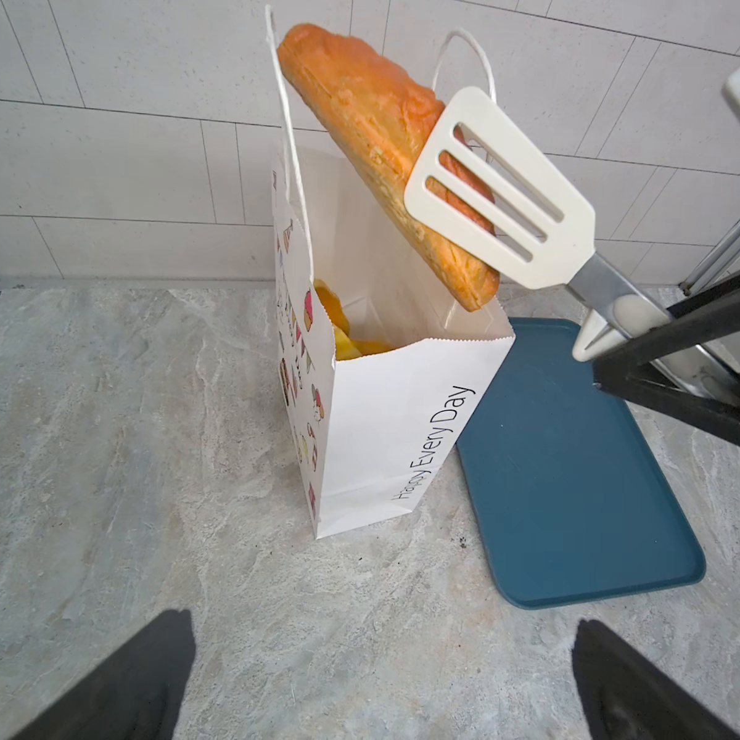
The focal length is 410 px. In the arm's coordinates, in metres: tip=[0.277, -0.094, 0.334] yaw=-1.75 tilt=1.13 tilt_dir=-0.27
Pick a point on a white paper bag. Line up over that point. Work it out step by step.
White paper bag: pixel (390, 417)
Where the gripper would land: (310, 708)
Offset right in the picture ~ 0.030 m
Offset up in the picture ~ 0.141 m
Picture right, in the arm's axes = (cos(yaw), sin(yaw)) = (cos(-1.75), sin(-1.75)) = (-0.178, -0.984)
Picture up, in the arm's axes = (-sin(yaw), cos(yaw)) = (0.984, -0.178)
Move = offset right * picture right + offset up * picture up = 0.030 * (-0.178, -0.984) + 0.141 * (0.984, -0.178) = (0.133, -0.055) m
Goal = tip + move = (0.277, -0.094) + (0.133, -0.055) = (0.410, -0.149) m
Length of the move = sqrt(0.133**2 + (-0.055)**2) = 0.144 m
Already lined up (within 0.02 m)? 0.144 >= 0.02, so no
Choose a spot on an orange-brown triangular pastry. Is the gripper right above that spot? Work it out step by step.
Orange-brown triangular pastry: pixel (370, 128)
Where the gripper would land: (310, 708)
Offset right in the picture ~ -0.008 m, ignoring height (the point only appears right of the landing spot because of the viewpoint)
Offset up in the picture ~ 0.184 m
Picture right, in the arm's axes = (cos(yaw), sin(yaw)) = (cos(-1.75), sin(-1.75)) = (-0.178, -0.984)
Picture up, in the arm's axes = (-sin(yaw), cos(yaw)) = (0.984, -0.178)
Move = offset right * picture right + offset up * picture up = -0.008 * (-0.178, -0.984) + 0.184 * (0.984, -0.178) = (0.182, -0.025) m
Goal = tip + move = (0.277, -0.094) + (0.182, -0.025) = (0.459, -0.119) m
Length of the move = sqrt(0.182**2 + (-0.025)**2) = 0.184 m
Lined up (within 0.02 m)? 0.184 >= 0.02, so no
